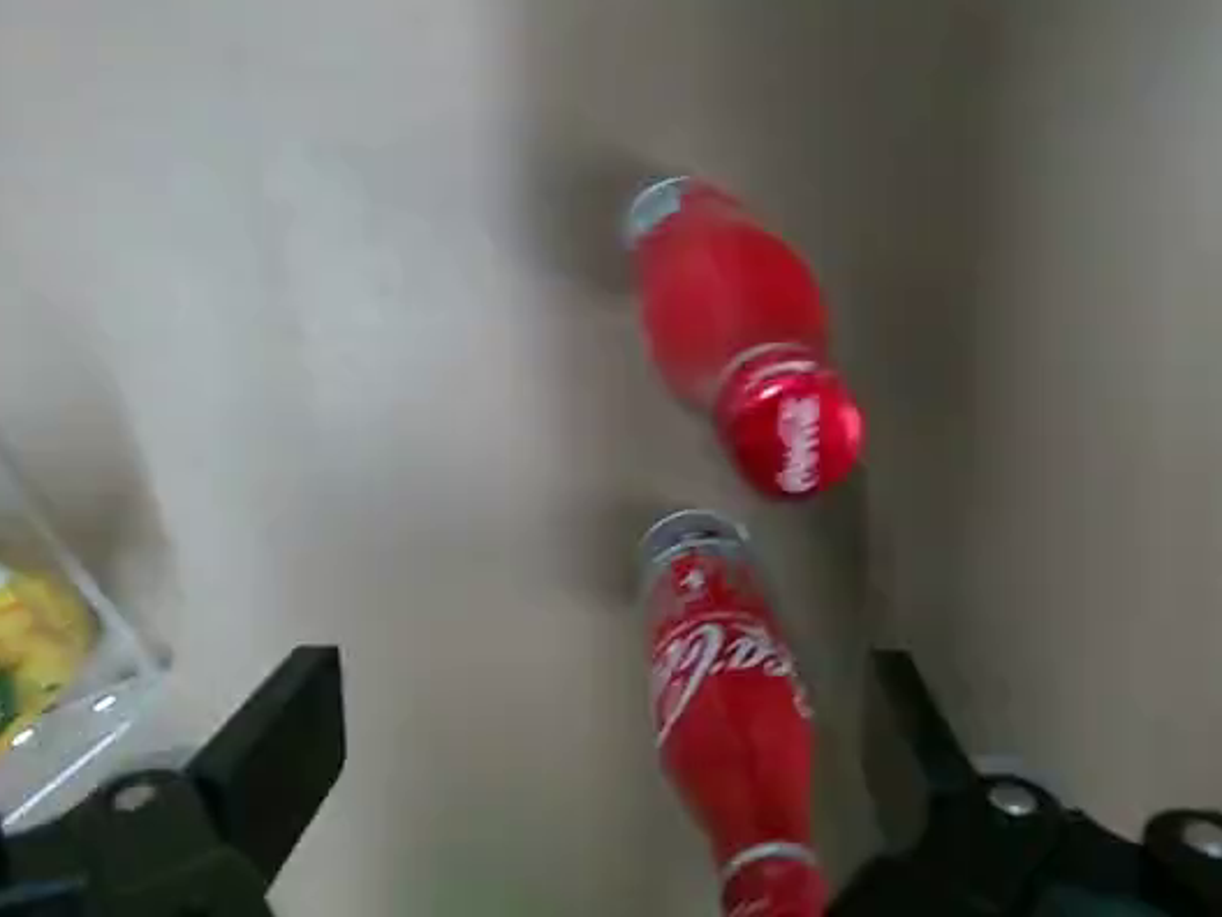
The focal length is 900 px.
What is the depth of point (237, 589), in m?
0.39
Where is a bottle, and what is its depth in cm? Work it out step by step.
Location: (732, 719)
Endpoints: (655, 725), (807, 706)
Size in pixels = √((807 − 655)² + (725 − 706)²) = 153 px
True size ≈ 5.0 cm
Depth = focal length × true size ÷ size in pixels = 900 × 5.0 ÷ 153 = 29.4 cm
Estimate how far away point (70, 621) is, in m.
0.37
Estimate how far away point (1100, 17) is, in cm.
33.2
